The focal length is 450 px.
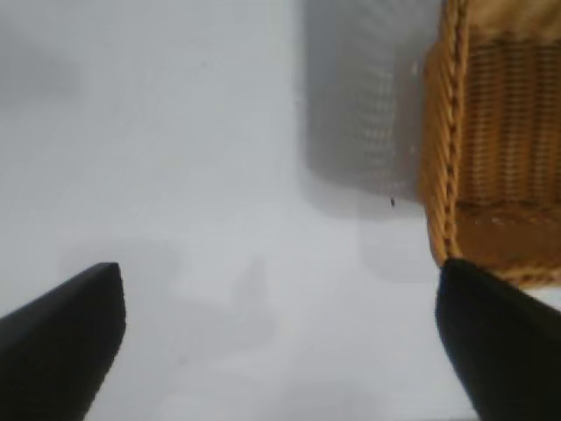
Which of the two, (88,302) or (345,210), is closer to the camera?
(88,302)

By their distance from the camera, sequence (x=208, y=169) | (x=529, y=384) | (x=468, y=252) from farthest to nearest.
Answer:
(x=208, y=169), (x=468, y=252), (x=529, y=384)

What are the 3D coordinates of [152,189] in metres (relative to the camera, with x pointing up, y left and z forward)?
(0.007, 0.098, 0.331)

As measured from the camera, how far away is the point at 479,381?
0.342 feet

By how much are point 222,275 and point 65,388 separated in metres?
0.253

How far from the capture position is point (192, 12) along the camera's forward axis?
1.021 feet

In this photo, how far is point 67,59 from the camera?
0.311 m

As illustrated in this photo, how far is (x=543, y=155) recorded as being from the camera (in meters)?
0.327

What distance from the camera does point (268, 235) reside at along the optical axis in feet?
1.127

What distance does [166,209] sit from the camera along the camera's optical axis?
1.096 ft

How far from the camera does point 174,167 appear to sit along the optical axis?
1.079ft

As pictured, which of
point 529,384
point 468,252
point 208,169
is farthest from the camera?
point 208,169

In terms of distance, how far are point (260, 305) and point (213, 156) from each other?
0.121m

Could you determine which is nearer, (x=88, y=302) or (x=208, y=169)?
(x=88, y=302)

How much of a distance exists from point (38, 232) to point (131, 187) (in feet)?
0.245

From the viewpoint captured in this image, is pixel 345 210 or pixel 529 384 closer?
pixel 529 384

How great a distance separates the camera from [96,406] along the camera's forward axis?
360 mm

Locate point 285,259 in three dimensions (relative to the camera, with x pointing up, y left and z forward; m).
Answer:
(-0.047, 0.001, 0.348)

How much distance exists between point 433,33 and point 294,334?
0.815ft

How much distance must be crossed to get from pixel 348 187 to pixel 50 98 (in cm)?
22.0

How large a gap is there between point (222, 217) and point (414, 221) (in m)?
0.147

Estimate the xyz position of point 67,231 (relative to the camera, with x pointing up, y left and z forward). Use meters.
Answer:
(-0.024, 0.159, 0.331)

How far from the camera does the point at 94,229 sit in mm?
333
